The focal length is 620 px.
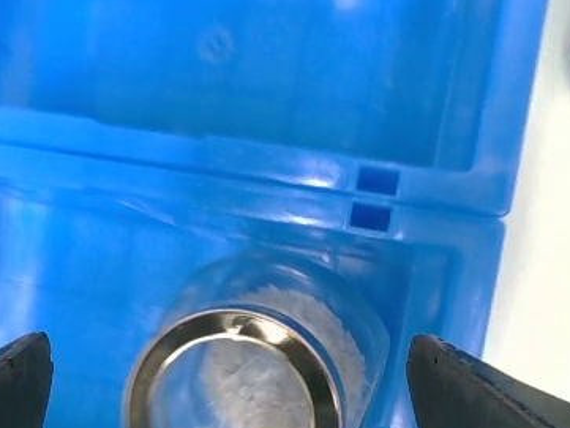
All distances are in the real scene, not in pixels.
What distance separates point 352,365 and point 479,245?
60 millimetres

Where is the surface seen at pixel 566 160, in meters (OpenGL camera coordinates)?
(0.121, 0.022, -0.281)

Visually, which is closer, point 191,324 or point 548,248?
point 191,324

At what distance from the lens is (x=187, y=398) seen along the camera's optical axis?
0.621ft

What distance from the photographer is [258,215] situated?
0.185m

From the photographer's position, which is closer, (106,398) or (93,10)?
(106,398)

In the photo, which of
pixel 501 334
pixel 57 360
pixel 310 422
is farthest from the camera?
pixel 57 360

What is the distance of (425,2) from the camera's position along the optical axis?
0.970 feet

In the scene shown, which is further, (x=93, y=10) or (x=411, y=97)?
(x=93, y=10)

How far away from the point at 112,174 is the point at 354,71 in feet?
0.475

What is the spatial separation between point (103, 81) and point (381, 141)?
14.2cm

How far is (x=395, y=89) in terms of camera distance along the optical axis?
29.3 cm

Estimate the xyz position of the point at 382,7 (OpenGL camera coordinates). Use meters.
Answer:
(0.044, 0.094, -0.299)

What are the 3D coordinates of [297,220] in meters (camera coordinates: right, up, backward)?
(0.003, -0.002, -0.183)

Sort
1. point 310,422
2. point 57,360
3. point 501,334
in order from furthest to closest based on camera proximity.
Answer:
point 57,360 → point 501,334 → point 310,422

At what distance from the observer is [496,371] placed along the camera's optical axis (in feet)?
0.385

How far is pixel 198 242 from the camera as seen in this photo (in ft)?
0.972

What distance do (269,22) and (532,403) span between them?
24.4 centimetres

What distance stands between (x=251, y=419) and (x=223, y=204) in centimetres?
6.7

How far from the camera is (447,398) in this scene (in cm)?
12.3

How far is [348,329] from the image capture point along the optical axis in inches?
8.56

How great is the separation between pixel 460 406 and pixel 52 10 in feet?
0.961

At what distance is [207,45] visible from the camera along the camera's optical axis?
0.309 m
